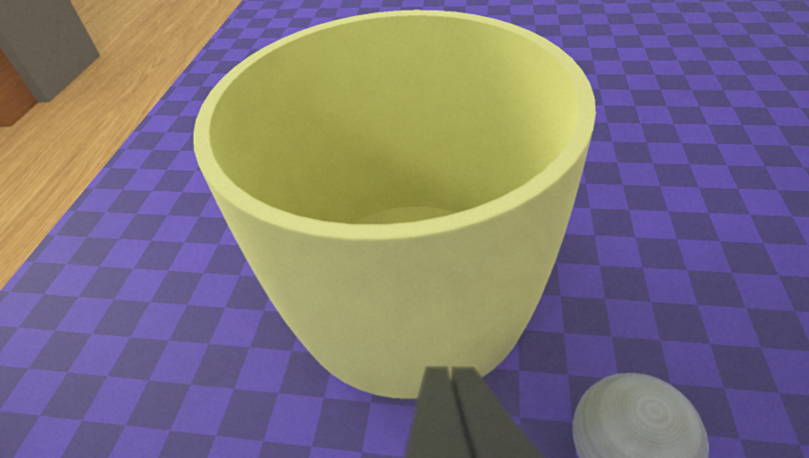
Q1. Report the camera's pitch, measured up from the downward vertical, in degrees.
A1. 43

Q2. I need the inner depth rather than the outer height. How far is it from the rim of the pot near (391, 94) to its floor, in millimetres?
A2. 99

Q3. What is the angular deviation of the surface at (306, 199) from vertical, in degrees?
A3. 6

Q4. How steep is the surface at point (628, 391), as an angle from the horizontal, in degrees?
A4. 26

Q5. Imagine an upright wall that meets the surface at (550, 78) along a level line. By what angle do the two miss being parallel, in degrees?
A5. 0

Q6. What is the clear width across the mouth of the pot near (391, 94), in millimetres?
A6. 115

